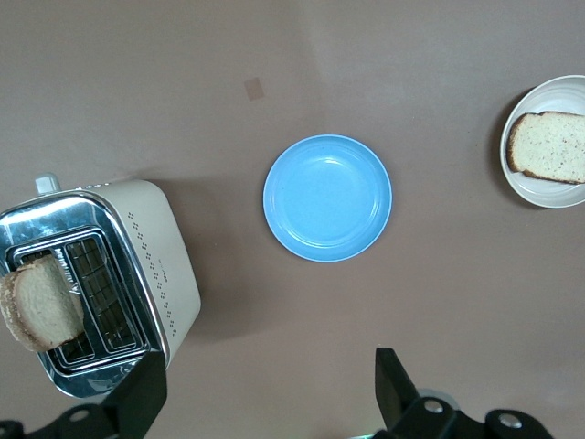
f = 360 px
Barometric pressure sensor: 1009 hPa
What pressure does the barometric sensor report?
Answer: 1009 hPa
would the blue plate at [327, 197] be more than 30 centimetres across
Answer: No.
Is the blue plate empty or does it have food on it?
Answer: It is empty
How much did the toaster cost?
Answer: Can't tell from the photo
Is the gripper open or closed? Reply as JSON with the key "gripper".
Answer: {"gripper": "open"}
